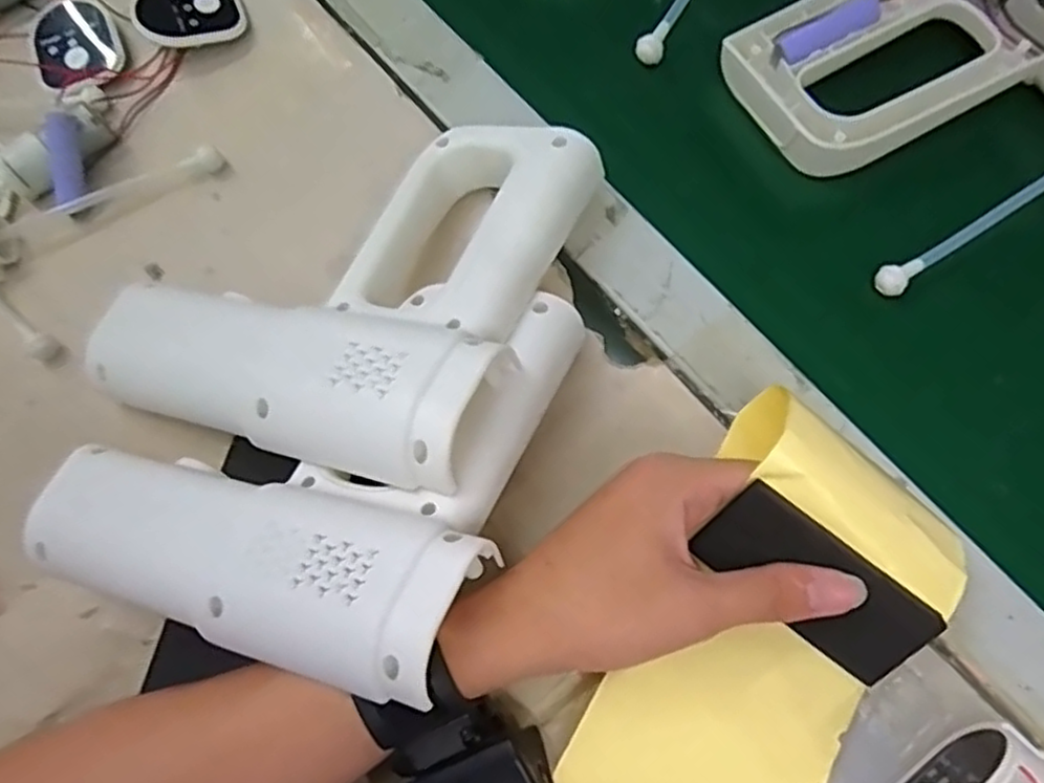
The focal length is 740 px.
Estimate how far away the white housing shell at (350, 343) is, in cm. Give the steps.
Opposite edges: (88, 363), (600, 159)
Real size ~ 26.4 cm
Size in pixels = sqrt((600 - 88)**2 + (363 - 159)**2) = 551 px
Depth = focal length * real size / size in pixels = 740 * 26.4 / 551 = 35.5 cm
